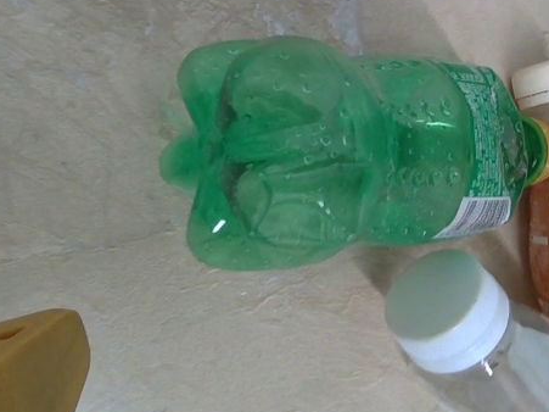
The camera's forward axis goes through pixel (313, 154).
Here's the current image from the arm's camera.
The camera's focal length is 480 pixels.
(1) Assuming camera axes x right, y forward, z up, what's the position vector of the green bottle with respect to the gripper fingertips, in inches?
Solution: (0.0, 0.5, 1.4)
